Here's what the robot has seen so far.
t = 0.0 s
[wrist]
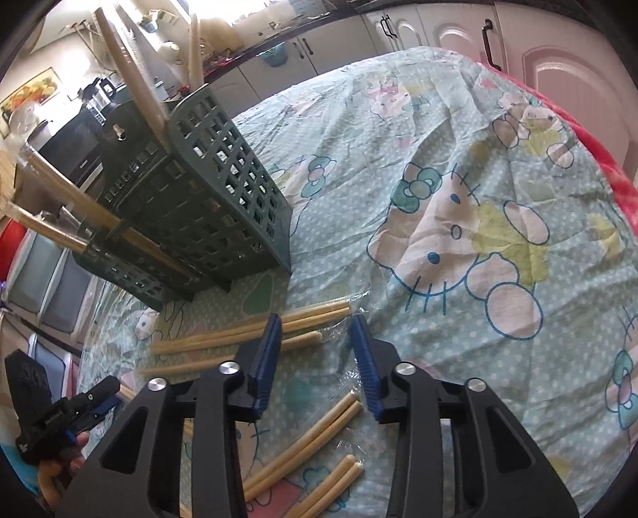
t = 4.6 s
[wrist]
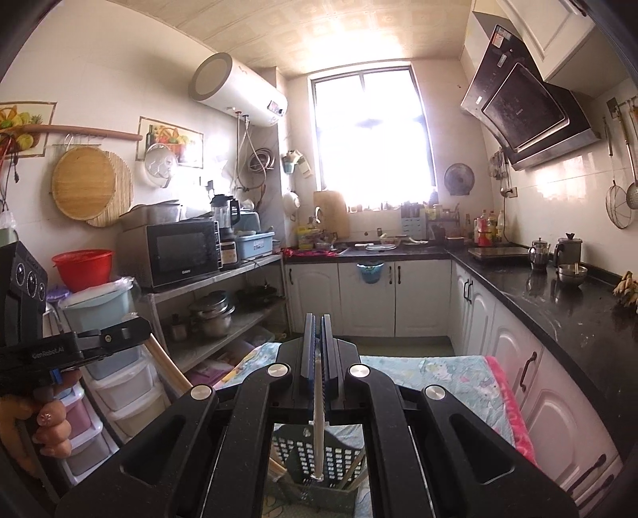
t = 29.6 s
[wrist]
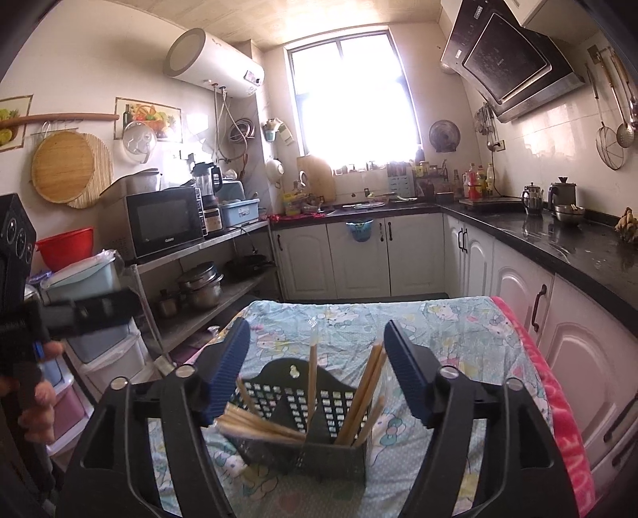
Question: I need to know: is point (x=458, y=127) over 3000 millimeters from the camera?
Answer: Nope.

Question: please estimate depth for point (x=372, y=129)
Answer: About 2002 millimeters.

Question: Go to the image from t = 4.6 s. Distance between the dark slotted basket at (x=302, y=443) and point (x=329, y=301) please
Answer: About 1562 millimeters.

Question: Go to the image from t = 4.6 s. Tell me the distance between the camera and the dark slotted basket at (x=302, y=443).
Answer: About 292 millimeters.

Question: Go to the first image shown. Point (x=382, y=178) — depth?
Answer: About 171 millimeters.

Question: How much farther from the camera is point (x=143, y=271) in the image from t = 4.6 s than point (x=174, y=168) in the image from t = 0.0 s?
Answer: 752 millimeters.

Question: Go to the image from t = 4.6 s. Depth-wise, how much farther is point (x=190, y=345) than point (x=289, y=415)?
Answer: About 1061 millimeters.

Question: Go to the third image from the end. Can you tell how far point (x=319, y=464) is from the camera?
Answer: About 90 millimeters.

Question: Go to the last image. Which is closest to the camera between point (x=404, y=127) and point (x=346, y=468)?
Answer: Point (x=346, y=468).

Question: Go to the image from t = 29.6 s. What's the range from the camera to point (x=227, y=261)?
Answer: About 1864 millimeters.

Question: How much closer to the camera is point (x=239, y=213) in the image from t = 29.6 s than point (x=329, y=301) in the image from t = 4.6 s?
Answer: 299 millimeters.

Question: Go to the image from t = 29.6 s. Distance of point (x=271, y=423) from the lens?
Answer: About 226 millimeters.

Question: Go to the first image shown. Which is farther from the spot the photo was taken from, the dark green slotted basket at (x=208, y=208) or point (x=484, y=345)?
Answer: The dark green slotted basket at (x=208, y=208).

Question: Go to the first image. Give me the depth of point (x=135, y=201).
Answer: About 106 millimeters.

